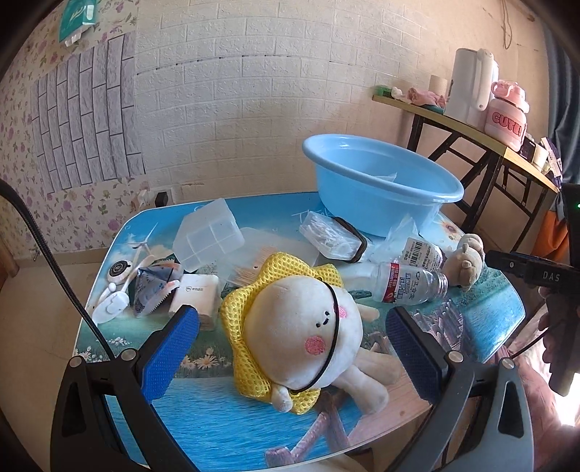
Seen from the camera, the yellow-bonnet plush located at <308, 334> lies at a depth of 0.115 metres.
In camera coordinates, point <404, 276> has a depth of 0.189 metres.
Point <284, 145> and point <102, 266> differ in depth, and the closer of them is point <102, 266>.
From the viewpoint of this photo, point <251, 238> is 0.274 metres away.
Along the camera's viewing axis, point <371, 391> is 0.114 metres out.
Point <250, 93> sits 0.619 metres from the camera.
